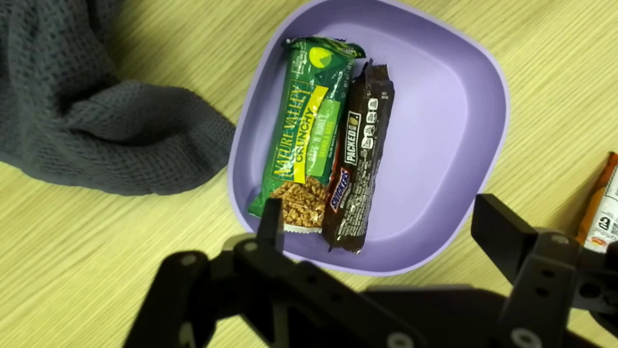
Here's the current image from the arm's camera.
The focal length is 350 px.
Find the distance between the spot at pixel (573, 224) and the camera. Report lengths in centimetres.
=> About 33.8 centimetres
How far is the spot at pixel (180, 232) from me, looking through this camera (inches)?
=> About 10.9 inches
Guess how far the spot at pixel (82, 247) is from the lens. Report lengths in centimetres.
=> About 26.9 centimetres
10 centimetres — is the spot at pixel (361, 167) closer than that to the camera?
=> Nope
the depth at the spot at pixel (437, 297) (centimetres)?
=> About 9.5 centimetres
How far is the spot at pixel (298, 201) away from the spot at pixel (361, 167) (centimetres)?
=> About 5.0 centimetres
